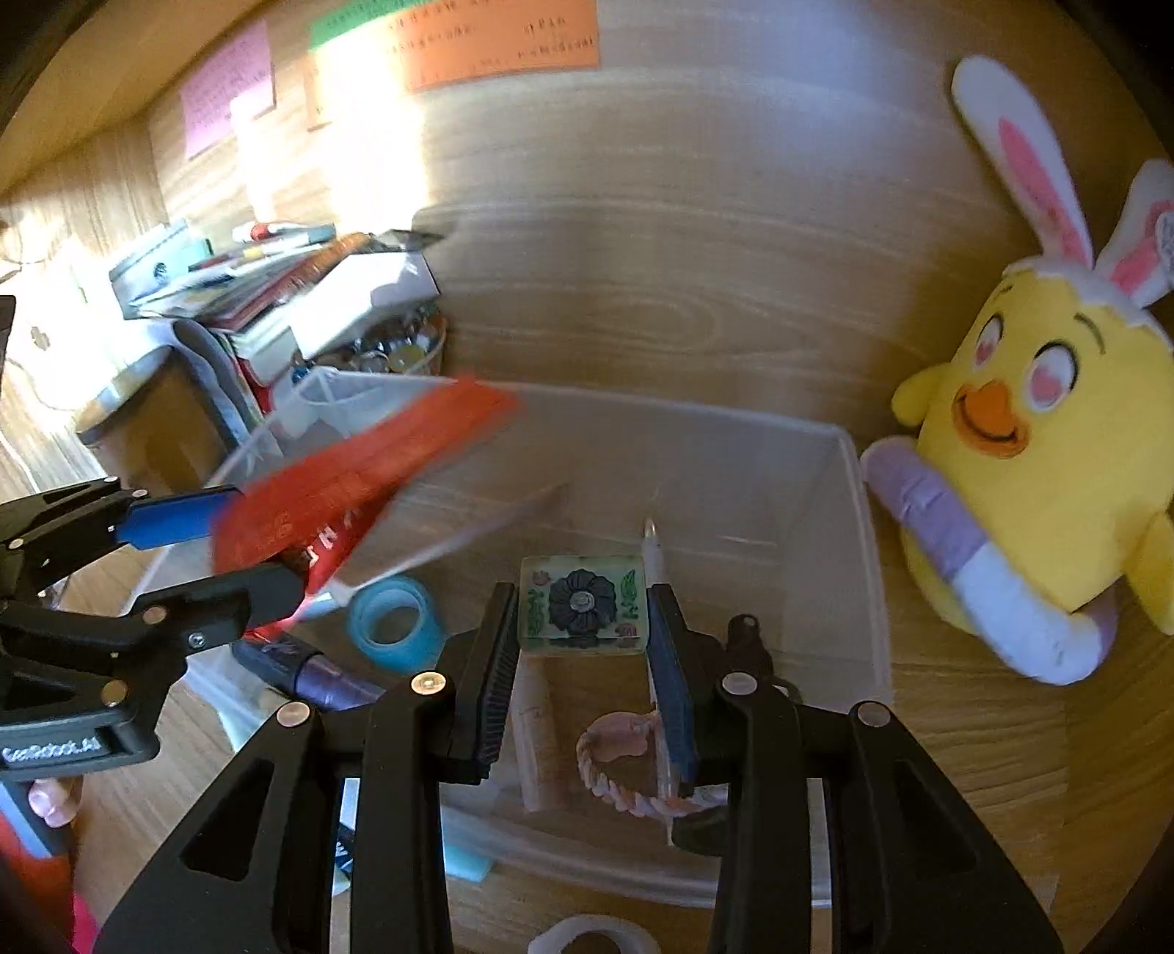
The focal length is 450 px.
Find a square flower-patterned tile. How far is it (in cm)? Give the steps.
Pixel: (580, 604)
Endpoints: (583, 556), (583, 652)
Span in the image = 652 - 556 = 96 px
Real span ≈ 2.7 cm
Distance from the camera = focal length · real span / span in the image = 450 · 2.7 / 96 = 12.7 cm
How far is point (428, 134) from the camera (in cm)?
19.9
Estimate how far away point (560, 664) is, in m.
0.175
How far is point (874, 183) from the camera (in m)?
0.152
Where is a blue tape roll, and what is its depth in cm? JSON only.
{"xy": [417, 650], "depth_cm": 16.8}
